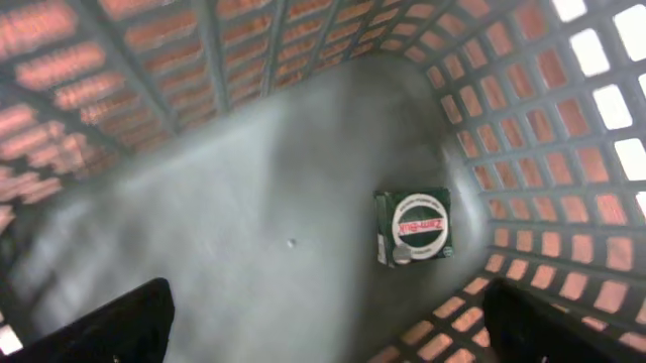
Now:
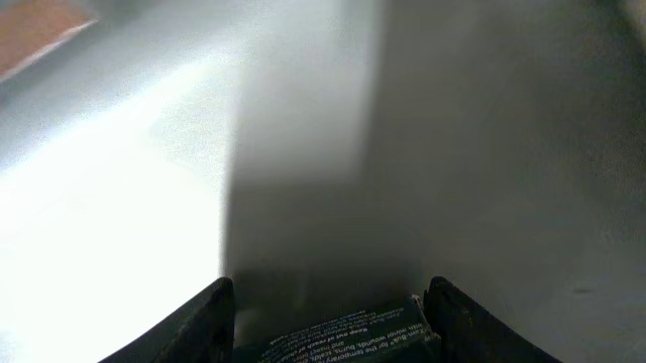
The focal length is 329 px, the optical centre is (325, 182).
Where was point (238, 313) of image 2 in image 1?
on the gripper
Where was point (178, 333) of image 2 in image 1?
on the gripper
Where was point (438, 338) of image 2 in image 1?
on the gripper
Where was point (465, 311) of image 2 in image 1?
on the gripper
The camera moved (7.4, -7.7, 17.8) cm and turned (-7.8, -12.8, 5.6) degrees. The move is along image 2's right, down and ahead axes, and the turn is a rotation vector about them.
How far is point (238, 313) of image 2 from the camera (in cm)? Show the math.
Match in image 1: it moves with the camera, so can't triangulate
Estimated depth ≈ 8.9 cm
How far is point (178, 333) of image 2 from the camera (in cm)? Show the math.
Match in image 1: it moves with the camera, so can't triangulate
Estimated depth ≈ 6.6 cm
